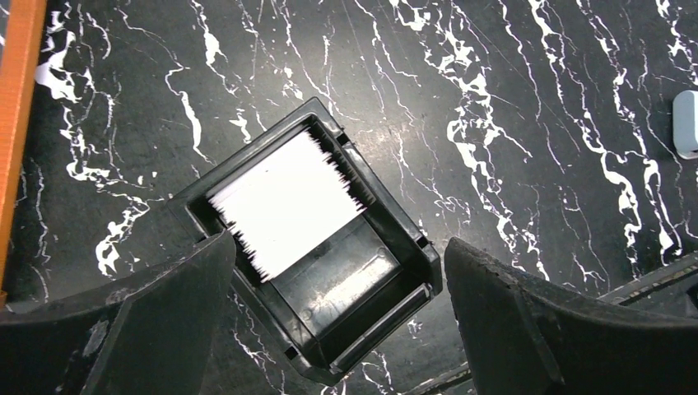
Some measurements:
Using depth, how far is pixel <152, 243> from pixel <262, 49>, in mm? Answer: 190
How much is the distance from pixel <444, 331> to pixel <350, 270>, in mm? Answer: 105
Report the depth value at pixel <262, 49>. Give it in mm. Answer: 313
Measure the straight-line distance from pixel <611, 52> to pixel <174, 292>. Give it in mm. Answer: 467
